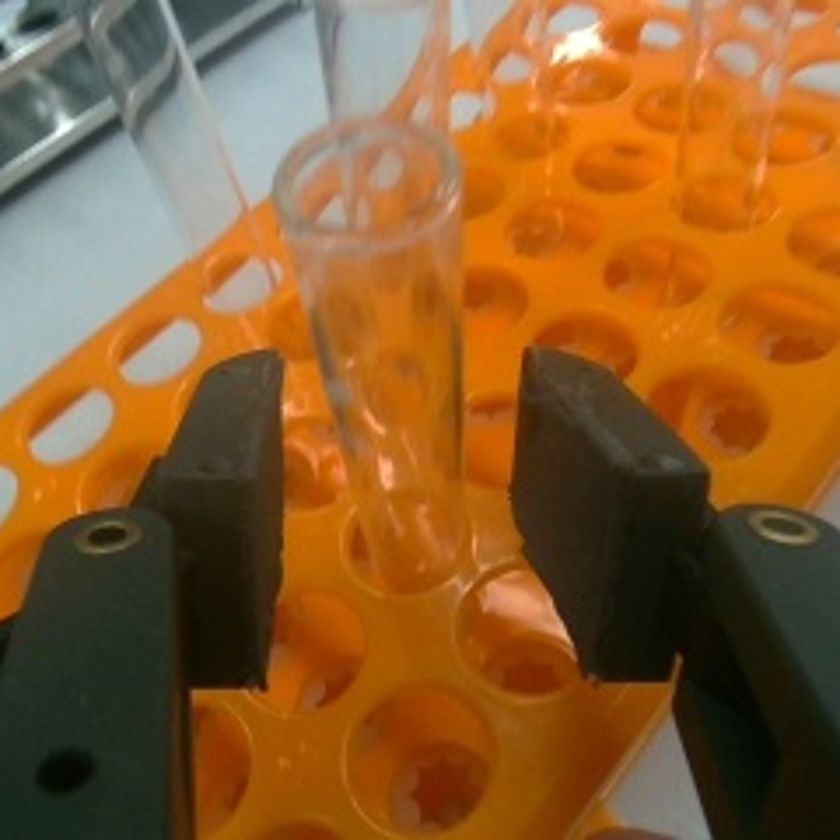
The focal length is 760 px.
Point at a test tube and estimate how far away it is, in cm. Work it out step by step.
Location: (729, 127)
Opposite edges: (685, 109), (775, 117)
Apparent size = sqrt((775 - 685)^2 + (117 - 109)^2) = 90 px
Real size ≈ 1.6 cm
Depth = focal length * real size / apparent size = 760 * 1.6 / 90 = 13.5 cm
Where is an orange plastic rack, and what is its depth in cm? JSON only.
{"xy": [425, 726], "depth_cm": 10.3}
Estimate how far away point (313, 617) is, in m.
0.115
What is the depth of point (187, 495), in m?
0.074
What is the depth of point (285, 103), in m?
0.283
